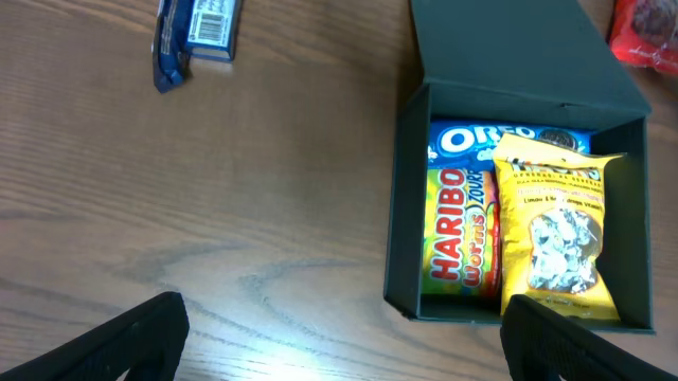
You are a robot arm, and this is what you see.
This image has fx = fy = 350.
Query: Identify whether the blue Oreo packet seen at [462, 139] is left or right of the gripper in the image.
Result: Right
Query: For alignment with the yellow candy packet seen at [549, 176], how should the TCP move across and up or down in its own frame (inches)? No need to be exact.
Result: 7 in to the right; 2 in down
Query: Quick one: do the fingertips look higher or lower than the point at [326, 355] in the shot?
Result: Higher
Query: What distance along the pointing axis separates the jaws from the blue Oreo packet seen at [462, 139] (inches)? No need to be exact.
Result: 9 in
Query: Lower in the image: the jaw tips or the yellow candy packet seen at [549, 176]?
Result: The jaw tips
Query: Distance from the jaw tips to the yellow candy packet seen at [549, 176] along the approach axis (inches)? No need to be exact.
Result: 8 in
